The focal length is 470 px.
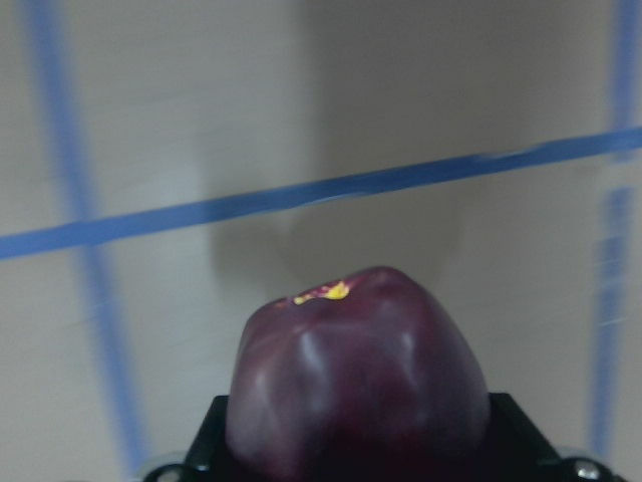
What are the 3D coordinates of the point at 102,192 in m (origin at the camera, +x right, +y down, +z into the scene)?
(-0.095, -0.022, 0.199)

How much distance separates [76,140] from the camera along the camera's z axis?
7.58 inches

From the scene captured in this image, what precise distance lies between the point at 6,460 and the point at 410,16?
10.99 inches

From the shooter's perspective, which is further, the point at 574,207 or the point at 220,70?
the point at 574,207

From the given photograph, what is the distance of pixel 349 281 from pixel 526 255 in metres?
0.12

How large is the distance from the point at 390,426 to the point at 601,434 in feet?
0.69

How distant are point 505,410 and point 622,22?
17.9 cm

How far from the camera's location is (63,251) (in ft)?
0.67

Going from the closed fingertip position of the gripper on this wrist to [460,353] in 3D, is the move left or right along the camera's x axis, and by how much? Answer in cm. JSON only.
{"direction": "right", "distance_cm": 3.1}

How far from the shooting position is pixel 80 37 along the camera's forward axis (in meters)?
0.18

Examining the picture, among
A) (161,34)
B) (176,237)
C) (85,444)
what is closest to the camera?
(161,34)

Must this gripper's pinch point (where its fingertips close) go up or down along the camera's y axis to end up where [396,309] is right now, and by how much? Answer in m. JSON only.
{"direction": "up", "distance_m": 0.039}

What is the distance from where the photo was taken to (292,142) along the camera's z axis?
0.663 ft

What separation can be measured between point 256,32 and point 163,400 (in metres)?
0.17

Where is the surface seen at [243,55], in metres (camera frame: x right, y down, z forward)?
(-0.033, -0.077, 0.191)

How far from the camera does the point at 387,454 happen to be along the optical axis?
0.12 m

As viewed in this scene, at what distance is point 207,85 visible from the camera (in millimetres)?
193

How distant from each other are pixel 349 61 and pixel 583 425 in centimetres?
23.0

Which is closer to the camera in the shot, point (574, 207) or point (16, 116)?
point (16, 116)

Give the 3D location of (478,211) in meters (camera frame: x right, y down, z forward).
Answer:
(0.073, -0.015, 0.219)

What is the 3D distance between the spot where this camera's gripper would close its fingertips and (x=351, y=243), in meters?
0.08

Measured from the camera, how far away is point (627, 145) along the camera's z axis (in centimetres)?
21.8

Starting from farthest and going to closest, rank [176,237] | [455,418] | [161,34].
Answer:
1. [176,237]
2. [161,34]
3. [455,418]

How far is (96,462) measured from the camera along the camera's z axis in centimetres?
23.1

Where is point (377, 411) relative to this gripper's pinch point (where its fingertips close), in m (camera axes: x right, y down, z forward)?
(0.001, -0.016, -0.044)

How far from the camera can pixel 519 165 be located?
21.5cm
